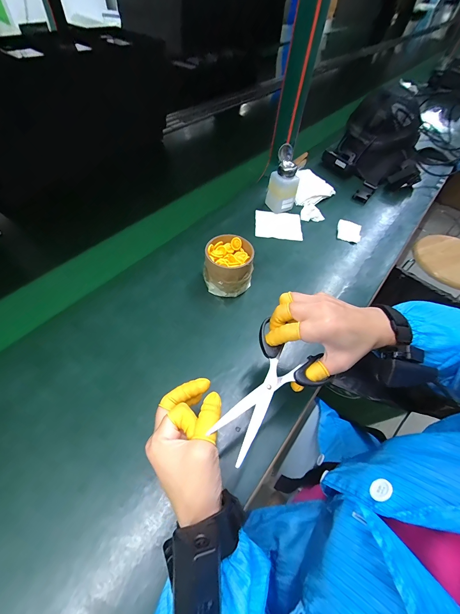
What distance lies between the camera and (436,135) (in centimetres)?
93.7

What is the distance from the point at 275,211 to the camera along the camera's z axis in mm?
627

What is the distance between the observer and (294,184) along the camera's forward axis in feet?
1.878

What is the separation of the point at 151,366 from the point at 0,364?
0.205 m

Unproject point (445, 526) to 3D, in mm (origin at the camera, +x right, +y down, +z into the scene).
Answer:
(147, 150, 181)

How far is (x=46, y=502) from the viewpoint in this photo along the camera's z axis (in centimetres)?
29.0

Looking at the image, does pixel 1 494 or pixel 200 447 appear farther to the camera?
pixel 1 494

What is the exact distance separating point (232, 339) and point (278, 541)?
0.927 ft

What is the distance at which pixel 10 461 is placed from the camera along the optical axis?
1.010ft

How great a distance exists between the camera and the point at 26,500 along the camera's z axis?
0.953 feet

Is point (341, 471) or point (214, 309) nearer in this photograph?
point (341, 471)

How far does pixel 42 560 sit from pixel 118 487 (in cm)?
8.3

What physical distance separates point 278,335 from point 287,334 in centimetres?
1.0

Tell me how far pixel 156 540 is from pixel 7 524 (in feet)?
0.510

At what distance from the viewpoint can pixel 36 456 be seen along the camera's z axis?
0.314m

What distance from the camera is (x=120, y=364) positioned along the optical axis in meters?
0.381

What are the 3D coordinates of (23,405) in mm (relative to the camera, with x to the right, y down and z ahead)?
(-267, 127, 343)

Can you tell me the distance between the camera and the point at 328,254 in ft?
1.826

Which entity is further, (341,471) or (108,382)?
(108,382)

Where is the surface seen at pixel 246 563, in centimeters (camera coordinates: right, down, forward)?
(1.4, 21.5, 22.1)

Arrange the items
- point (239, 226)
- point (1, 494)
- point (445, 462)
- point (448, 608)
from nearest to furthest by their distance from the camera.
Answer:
point (448, 608), point (445, 462), point (1, 494), point (239, 226)

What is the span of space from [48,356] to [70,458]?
0.485 ft

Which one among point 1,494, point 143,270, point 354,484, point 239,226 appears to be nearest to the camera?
point 354,484
